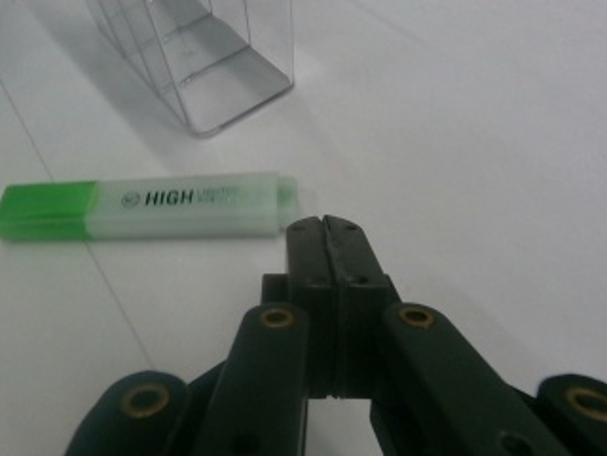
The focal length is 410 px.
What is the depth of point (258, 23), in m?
0.224
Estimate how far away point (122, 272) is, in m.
0.159
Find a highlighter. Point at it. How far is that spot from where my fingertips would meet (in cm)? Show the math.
Where the fingertips would meet: pixel (316, 251), depth ≈ 11.2 cm
Highlighter: pixel (230, 204), depth ≈ 15.8 cm
Forward = object depth − fingertip depth = 15.8 − 11.2 = 4.6 cm
Right of the fingertips ≈ -2.9 cm
Down from the fingertips ≈ -1.5 cm
Total distance = √(forward² + right² + down²) = √(4.6² + (-2.9)² + (-1.5)²) = 5.6 cm
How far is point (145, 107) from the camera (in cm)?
20.8
